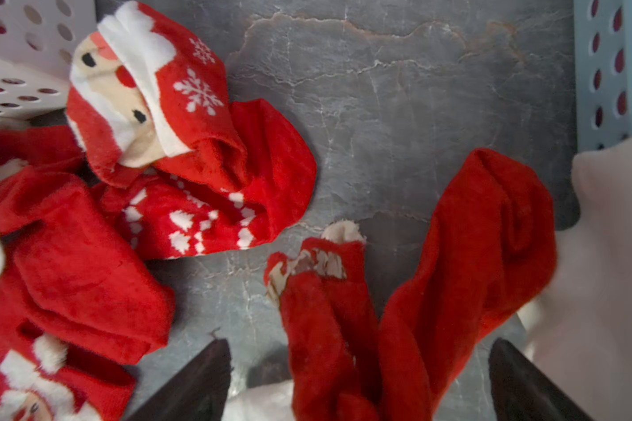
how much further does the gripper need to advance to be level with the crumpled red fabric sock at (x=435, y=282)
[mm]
27mm

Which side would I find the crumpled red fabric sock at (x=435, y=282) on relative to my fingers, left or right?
right

